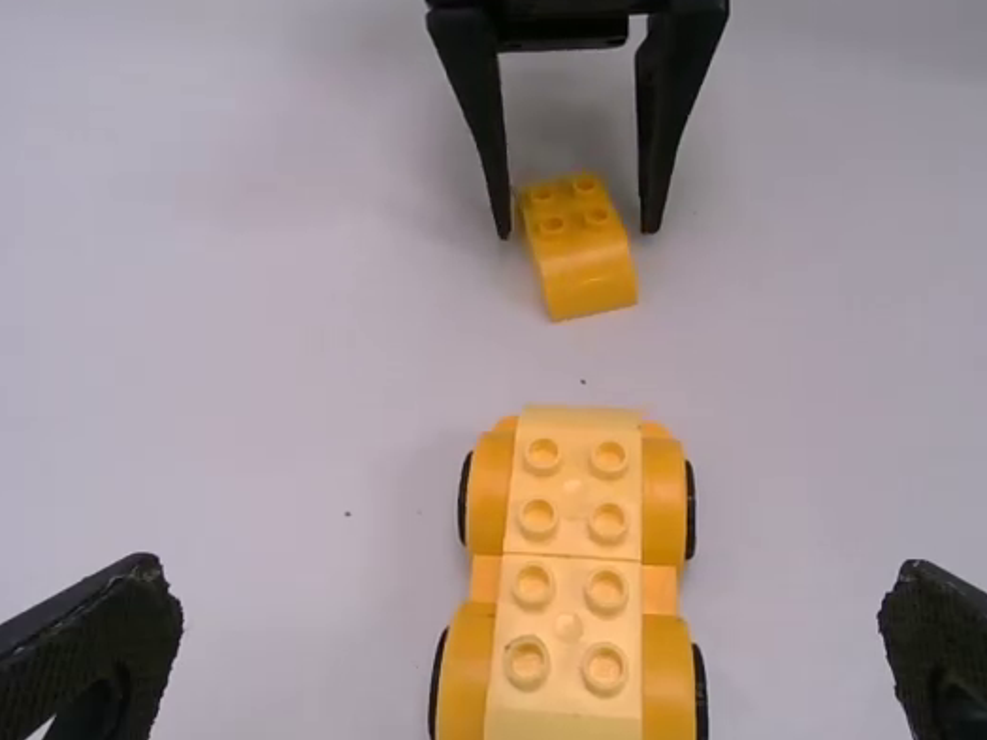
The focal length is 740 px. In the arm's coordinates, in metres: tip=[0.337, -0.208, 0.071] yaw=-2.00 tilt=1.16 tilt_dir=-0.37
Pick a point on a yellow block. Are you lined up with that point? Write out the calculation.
Yellow block: pixel (575, 232)
Going straight down, the gripper lands at: (570, 719)
Error right in the picture ≈ 0.008 m
Error up in the picture ≈ 0.155 m
Picture right, in the arm's axes = (cos(yaw), sin(yaw)) = (cos(-2.00), sin(-2.00)) = (-0.416, -0.909)
Picture up, in the arm's axes = (-sin(yaw), cos(yaw)) = (0.909, -0.416)
Move = error right * picture right + error up * picture up = 0.008 * (-0.416, -0.909) + 0.155 * (0.909, -0.416) = (0.138, -0.072) m
New position = tip + move = (0.337, -0.208) + (0.138, -0.072) = (0.475, -0.280) m
Distance to move = sqrt(0.138^2 + (-0.072)^2) = 0.156 m
Lined up (within 0.02 m)? 0.156 >= 0.02, so no
